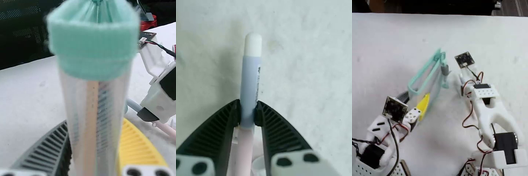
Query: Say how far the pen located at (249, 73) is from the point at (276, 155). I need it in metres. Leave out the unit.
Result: 0.063
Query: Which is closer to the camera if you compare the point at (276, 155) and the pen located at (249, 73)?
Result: point at (276, 155)
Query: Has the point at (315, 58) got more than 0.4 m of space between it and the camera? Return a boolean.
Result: False
